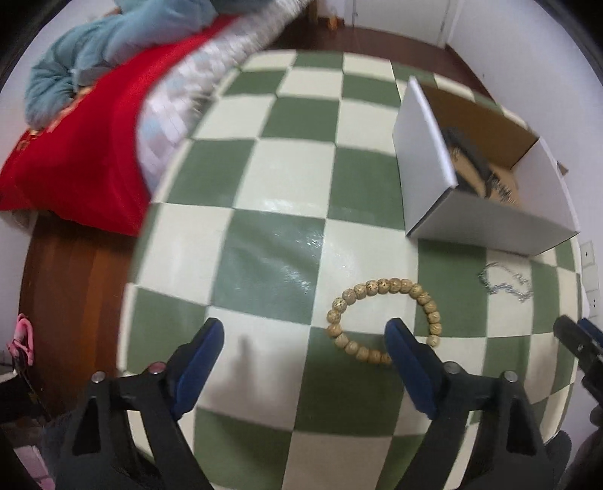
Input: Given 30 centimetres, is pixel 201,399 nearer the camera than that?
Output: Yes.
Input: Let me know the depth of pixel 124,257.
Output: 64.8 centimetres.
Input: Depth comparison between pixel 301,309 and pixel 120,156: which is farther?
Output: Pixel 120,156.
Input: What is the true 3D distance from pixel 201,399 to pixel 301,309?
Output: 10.6 centimetres.
